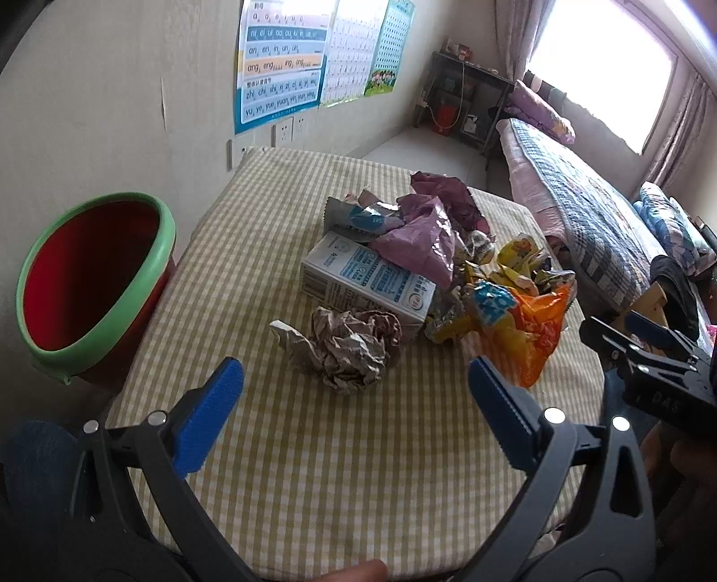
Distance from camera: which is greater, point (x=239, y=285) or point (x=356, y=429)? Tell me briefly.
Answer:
That would be point (x=239, y=285).
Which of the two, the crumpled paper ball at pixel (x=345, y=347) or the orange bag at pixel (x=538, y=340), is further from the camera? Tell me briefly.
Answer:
The orange bag sits farther back.
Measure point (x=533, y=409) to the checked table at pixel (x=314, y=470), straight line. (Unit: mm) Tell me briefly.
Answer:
roughly 153 mm
